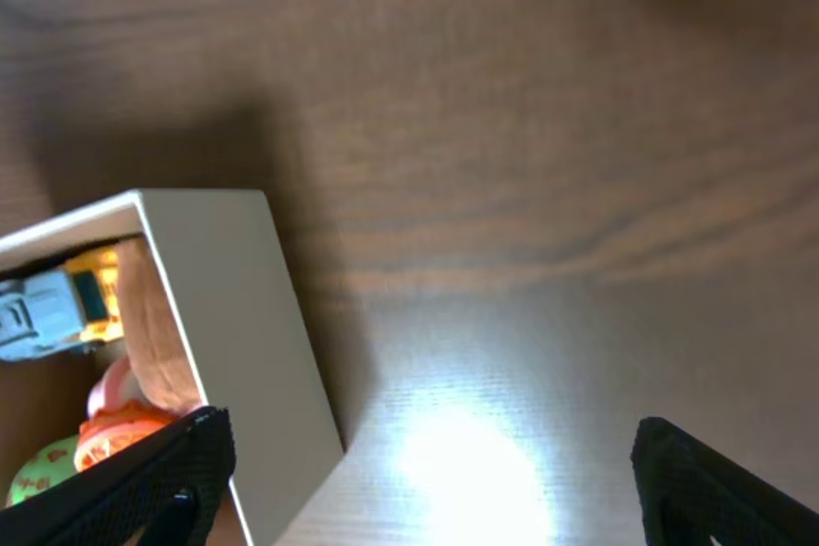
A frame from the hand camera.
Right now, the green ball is 30 cm from the gripper tips.
